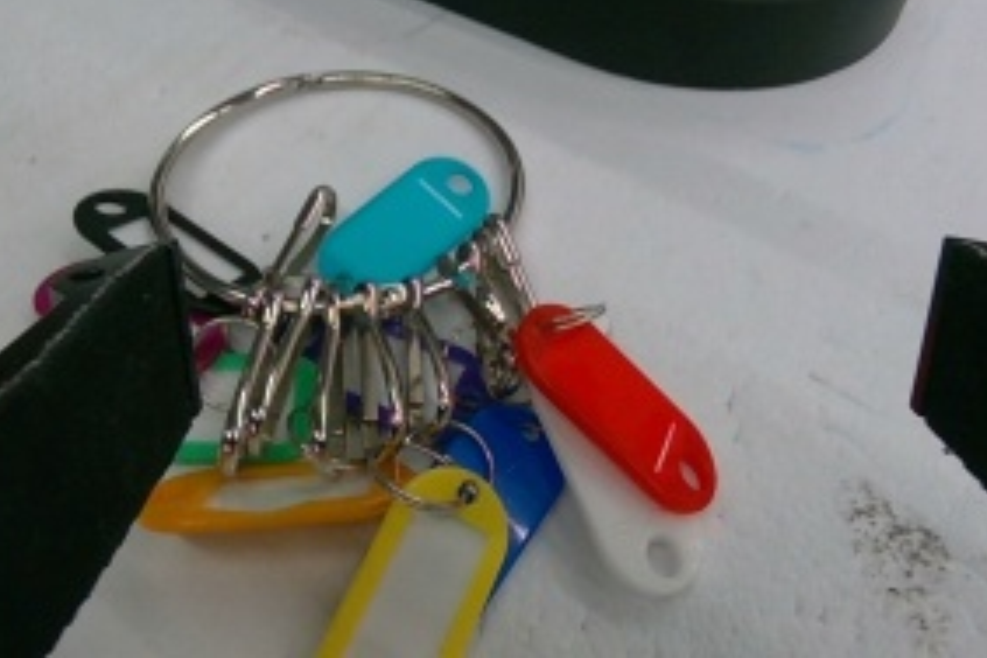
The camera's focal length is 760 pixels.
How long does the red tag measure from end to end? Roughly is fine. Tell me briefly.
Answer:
Measured end to end, the red tag is approximately 2 inches.
